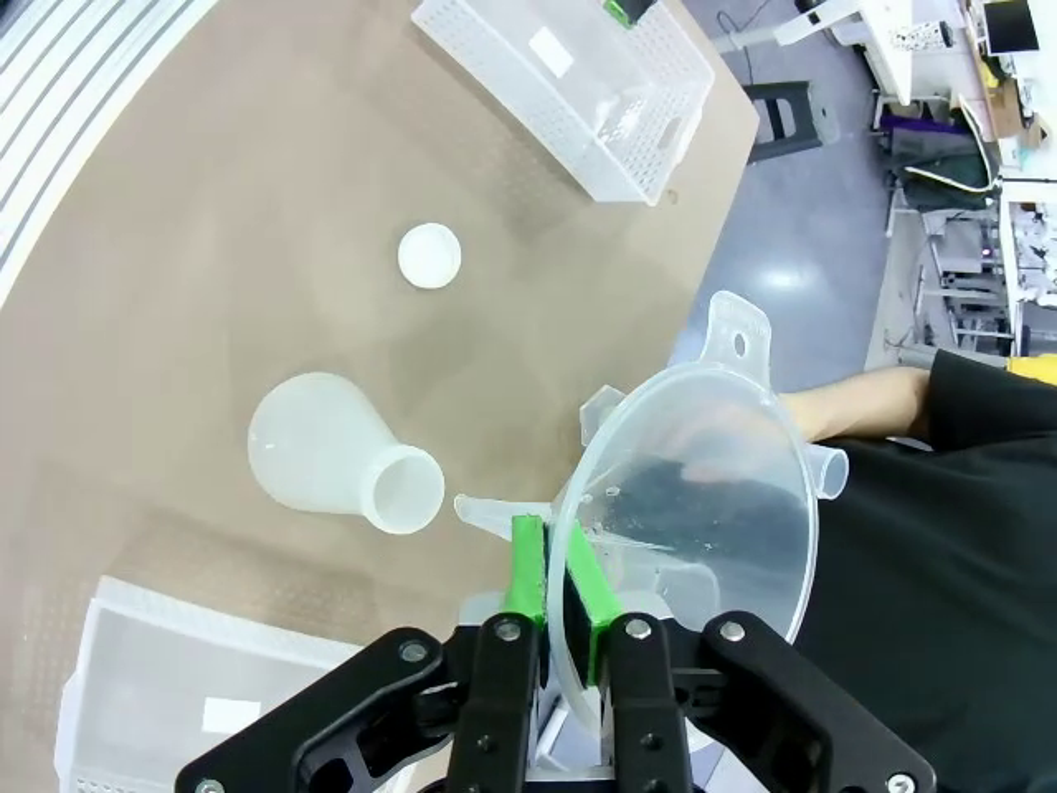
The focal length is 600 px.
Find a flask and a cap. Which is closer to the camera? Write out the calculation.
Flask: pixel (339, 455), depth ~ 32.7 cm
Cap: pixel (431, 255), depth ~ 47.8 cm
Compare the depths: 32.7 < 47.8
Closer: flask
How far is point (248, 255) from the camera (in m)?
0.390
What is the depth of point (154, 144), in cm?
33.1
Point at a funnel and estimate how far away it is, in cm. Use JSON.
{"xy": [710, 479], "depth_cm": 18.7}
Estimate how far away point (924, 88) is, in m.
2.707
